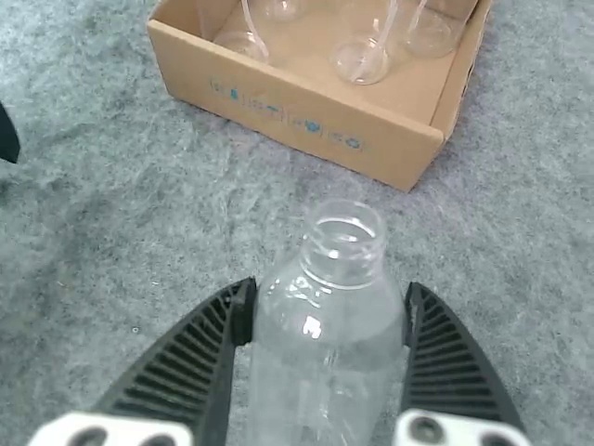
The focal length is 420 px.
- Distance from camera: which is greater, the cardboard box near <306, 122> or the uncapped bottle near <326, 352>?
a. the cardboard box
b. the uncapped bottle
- a
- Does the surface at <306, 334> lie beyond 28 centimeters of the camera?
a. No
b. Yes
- a
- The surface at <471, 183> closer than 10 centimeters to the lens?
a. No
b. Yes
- a
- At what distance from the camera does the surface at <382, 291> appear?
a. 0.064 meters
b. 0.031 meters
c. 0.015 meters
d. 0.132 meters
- d
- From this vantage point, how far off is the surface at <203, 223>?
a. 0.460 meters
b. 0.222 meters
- b
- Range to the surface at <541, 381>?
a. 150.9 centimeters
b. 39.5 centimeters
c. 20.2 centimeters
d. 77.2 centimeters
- c
